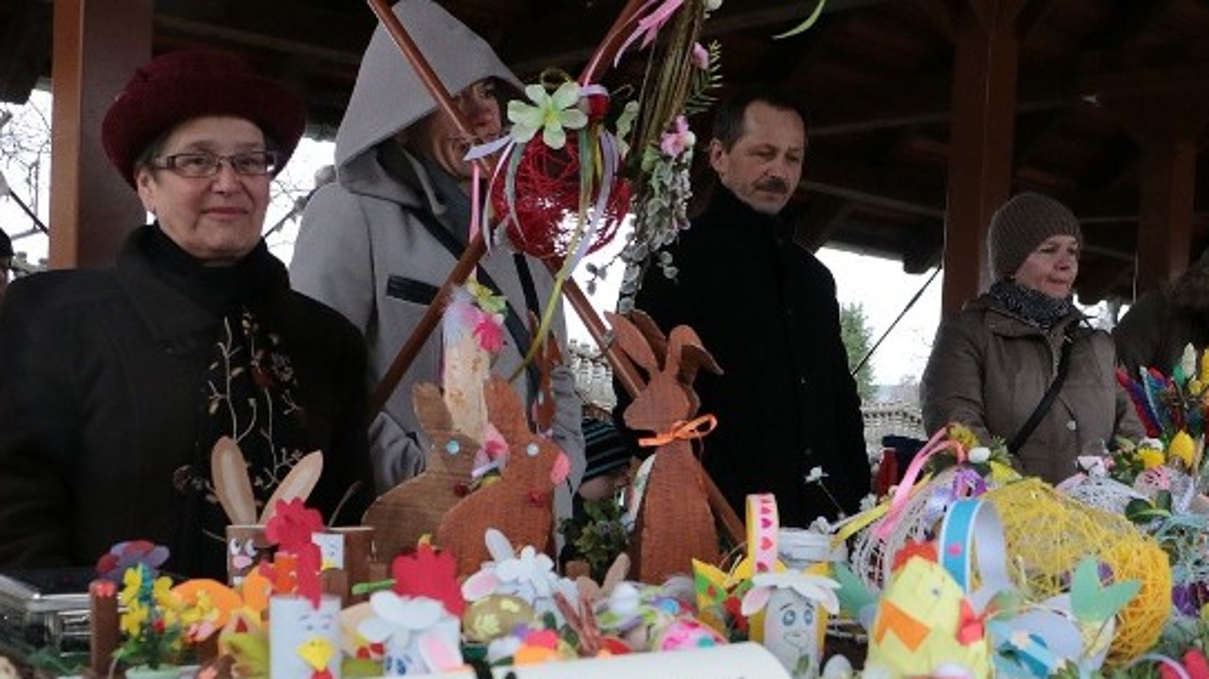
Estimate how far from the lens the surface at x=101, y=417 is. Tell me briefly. Roughly 7.4ft.
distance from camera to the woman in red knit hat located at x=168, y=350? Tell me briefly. Estimated at 7.4ft.
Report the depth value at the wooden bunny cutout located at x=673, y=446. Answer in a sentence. It's 7.0ft away.
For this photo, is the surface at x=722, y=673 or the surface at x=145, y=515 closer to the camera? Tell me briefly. Should be the surface at x=722, y=673.
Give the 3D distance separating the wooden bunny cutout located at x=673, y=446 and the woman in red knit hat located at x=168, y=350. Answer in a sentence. It's about 1.9ft.
